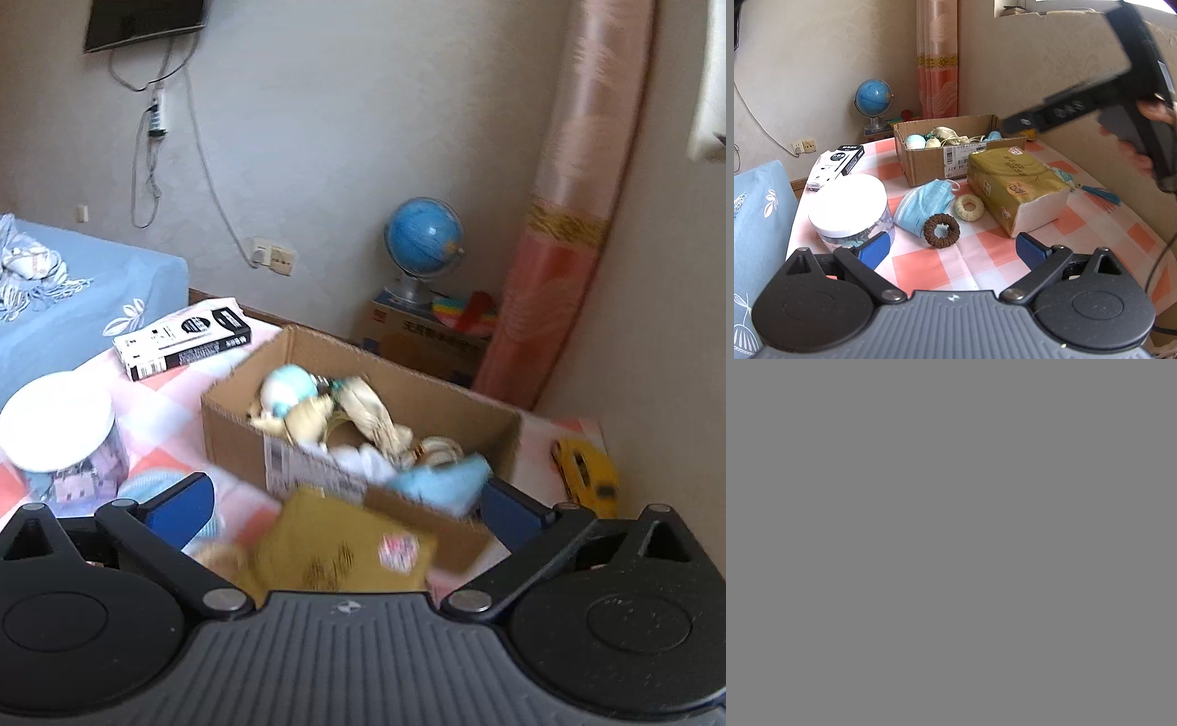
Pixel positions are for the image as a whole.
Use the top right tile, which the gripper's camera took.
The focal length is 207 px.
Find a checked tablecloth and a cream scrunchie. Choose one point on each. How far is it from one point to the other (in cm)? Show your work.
Checked tablecloth: pixel (927, 267), depth ≈ 22.1 cm
Cream scrunchie: pixel (969, 207), depth ≈ 30.3 cm
Gap in the image plane ≈ 8.2 cm
Depth gap = 30.3 - 22.1 = 8.2 cm
Distance = sqrt(gap in the image plane^2 + depth gap^2) = sqrt(8.2^2 + 8.2^2) = 11.6 cm
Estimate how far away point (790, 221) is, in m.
0.637
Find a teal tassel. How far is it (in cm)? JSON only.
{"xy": [1099, 193], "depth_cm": 32.1}
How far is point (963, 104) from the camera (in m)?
0.905
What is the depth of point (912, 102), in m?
1.234
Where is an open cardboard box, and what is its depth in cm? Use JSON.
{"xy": [927, 160], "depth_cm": 31.5}
